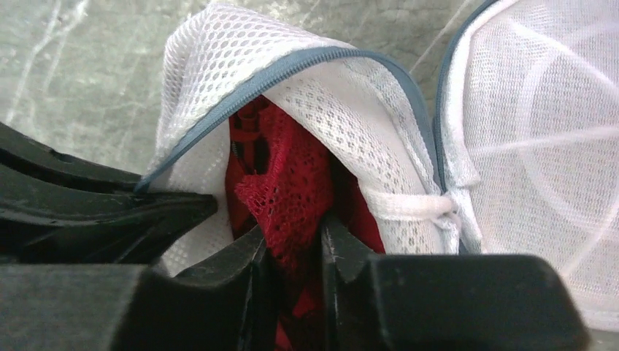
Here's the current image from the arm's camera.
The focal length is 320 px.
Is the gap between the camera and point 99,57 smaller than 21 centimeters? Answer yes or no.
No.

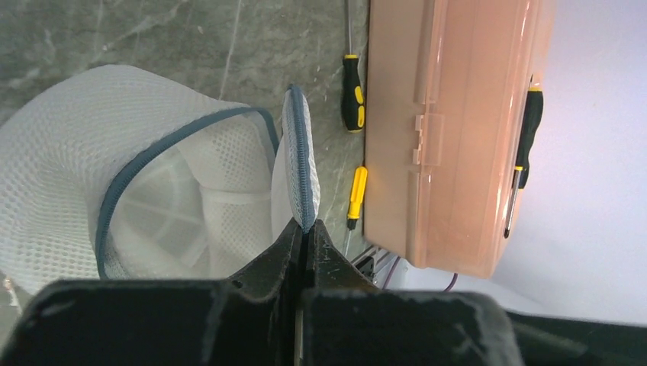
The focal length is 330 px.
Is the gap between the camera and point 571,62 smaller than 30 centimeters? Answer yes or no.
No.

